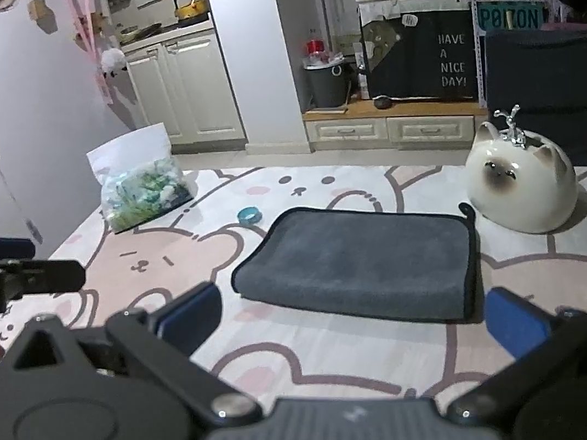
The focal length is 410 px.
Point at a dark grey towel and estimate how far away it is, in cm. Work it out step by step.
Position in the image: (395, 266)
Endpoints: (238, 267), (477, 262)
Apparent size = √((477 − 238)² + (267 − 262)²) = 239 px
Physical size ≈ 30.7 cm
Distance = focal length × physical size / apparent size = 410 × 30.7 / 239 = 52.7 cm
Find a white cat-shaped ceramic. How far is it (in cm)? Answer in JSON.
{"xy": [520, 177], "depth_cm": 49.7}
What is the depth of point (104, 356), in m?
0.08
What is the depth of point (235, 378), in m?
0.41
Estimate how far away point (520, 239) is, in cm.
51.9
